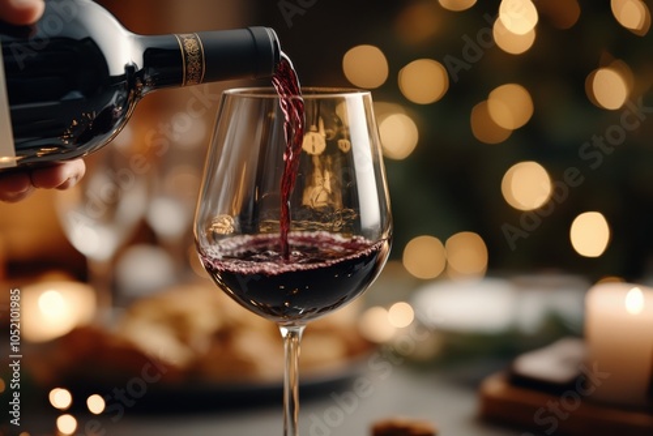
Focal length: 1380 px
[request] How long is the glass rim at (304, 92), as best you can tell? Reply in plain English.
[reply] I'd say 80 millimeters.
[request] Estimate the camera's range to the glass rim at (304, 92). Reply in plain English.
[reply] It's 756 millimeters away.
[request] is the bottle neck at (208, 56) thinner than 12 millimeters across
(yes/no)
[reply] no
[request] Estimate the true distance between the glass rim at (304, 92) and the wine glass at (103, 214). Reply in plain English.
[reply] Roughly 330 millimeters.
